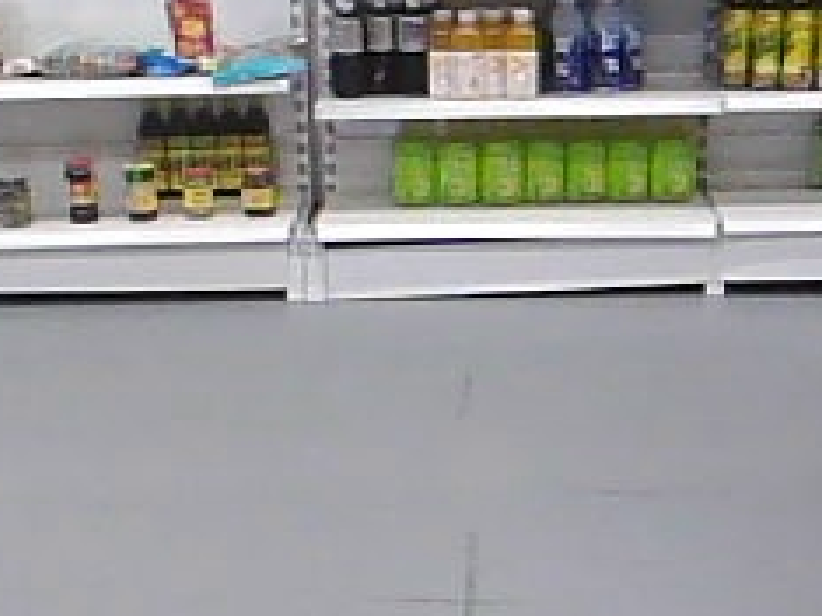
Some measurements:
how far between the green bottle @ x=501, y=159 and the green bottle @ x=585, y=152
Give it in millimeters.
about 187 millimeters
